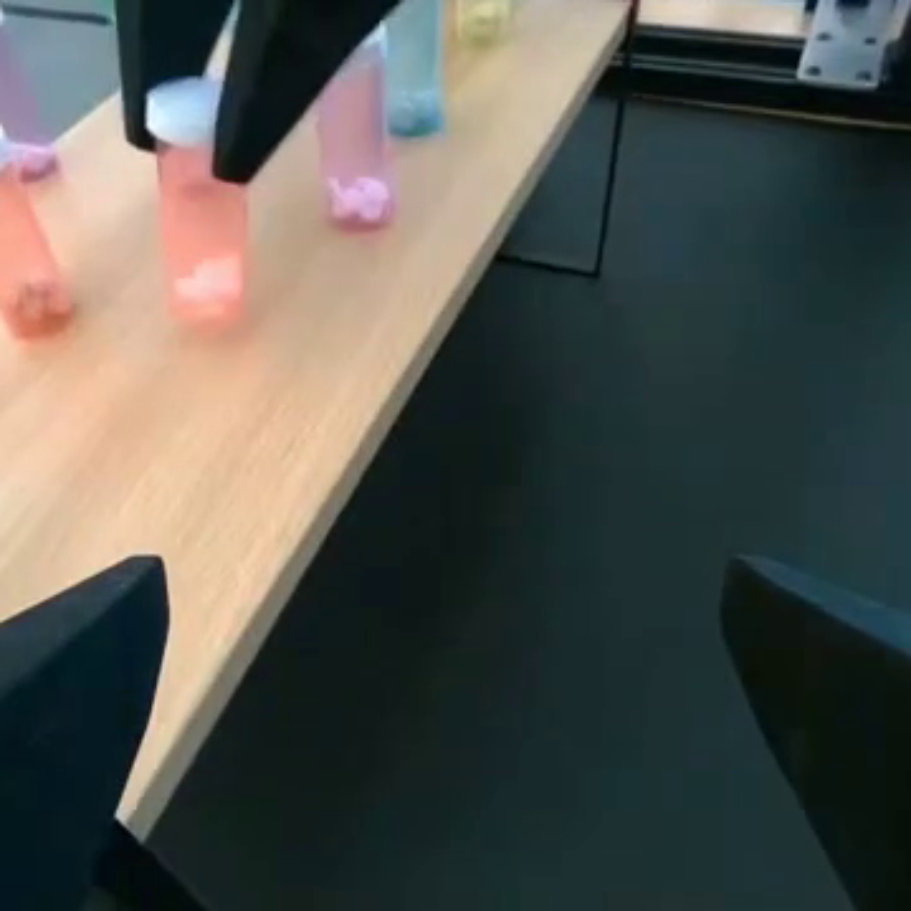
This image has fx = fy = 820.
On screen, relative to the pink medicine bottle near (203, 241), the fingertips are lower.
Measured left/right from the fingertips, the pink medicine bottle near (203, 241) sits 5 cm left.
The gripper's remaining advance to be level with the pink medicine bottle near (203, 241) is 13 cm.
